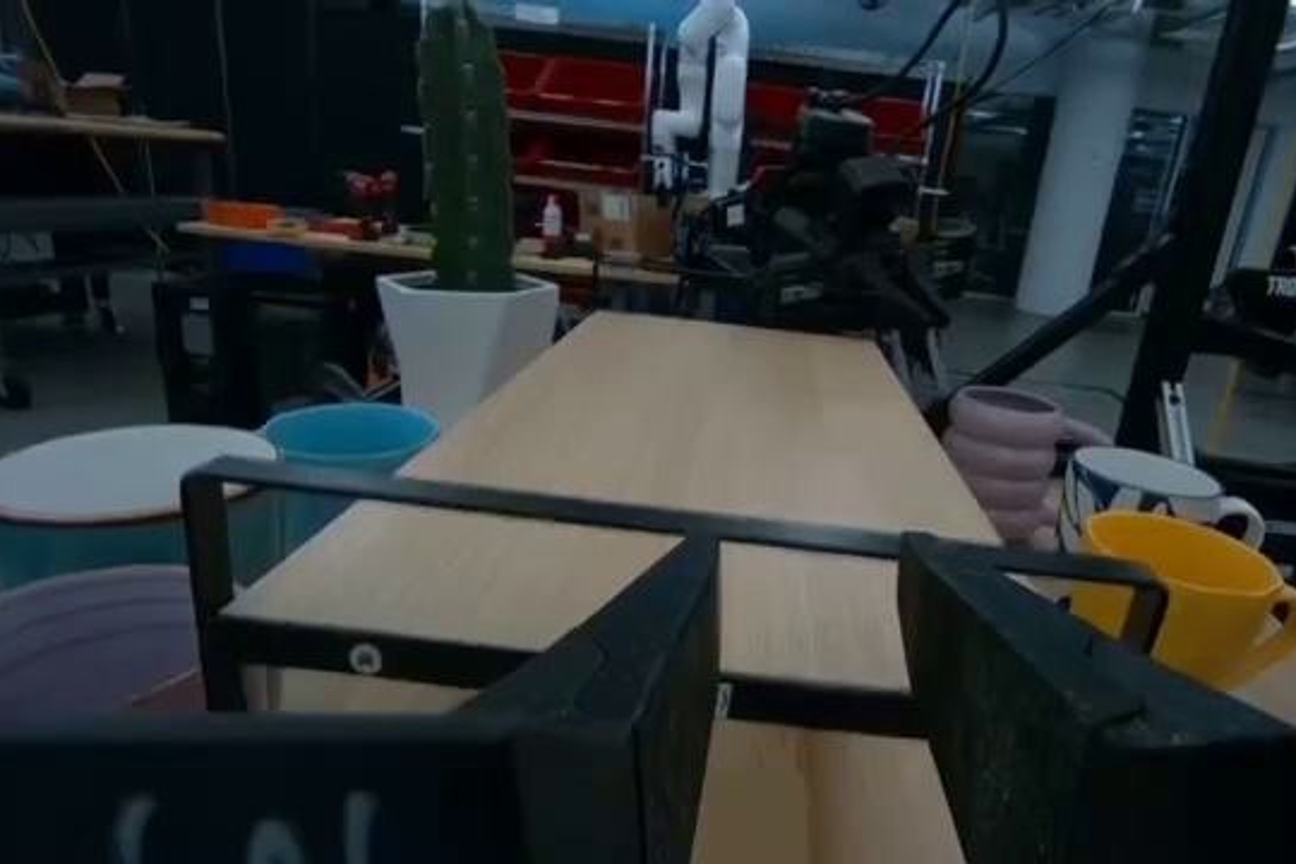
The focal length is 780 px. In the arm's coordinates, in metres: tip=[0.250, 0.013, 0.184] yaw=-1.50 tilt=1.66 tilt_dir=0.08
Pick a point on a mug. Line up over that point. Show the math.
Mug: pixel (1239, 591)
Going straight down, the gripper lands at: (783, 827)
Error right in the picture: about 0.238 m
Error up in the picture: about 0.241 m
Picture right, in the arm's axes = (cos(yaw), sin(yaw)) = (cos(-1.50), sin(-1.50)) = (0.071, -0.997)
Picture up, in the arm's axes = (-sin(yaw), cos(yaw)) = (0.997, 0.071)
Move = error right * picture right + error up * picture up = 0.238 * (0.071, -0.997) + 0.241 * (0.997, 0.071) = (0.257, -0.220) m
New position = tip + move = (0.250, 0.013) + (0.257, -0.220) = (0.507, -0.207) m
Length of the move = sqrt(0.257^2 + (-0.220)^2) = 0.338 m
Lined up before the move (within 0.02 m)? 0.338 >= 0.02, so no
